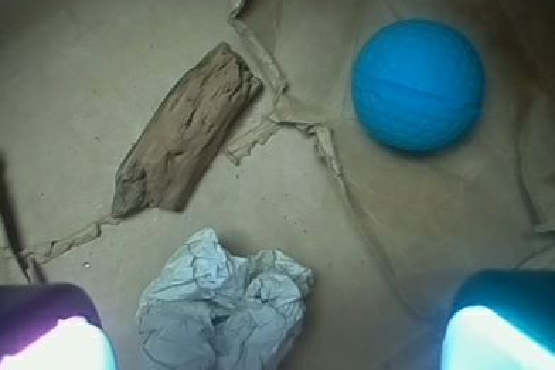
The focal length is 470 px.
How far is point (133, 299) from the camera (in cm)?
15.3
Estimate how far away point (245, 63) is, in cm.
16.4
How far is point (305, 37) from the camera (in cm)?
16.4
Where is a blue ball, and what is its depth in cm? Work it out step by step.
Location: (416, 73)
Edges: (351, 85), (483, 85)
Span in the image = 483 - 351 = 132 px
Physical span ≈ 3.9 cm
Depth = focal length × physical span / span in the image = 470 × 3.9 / 132 = 13.9 cm
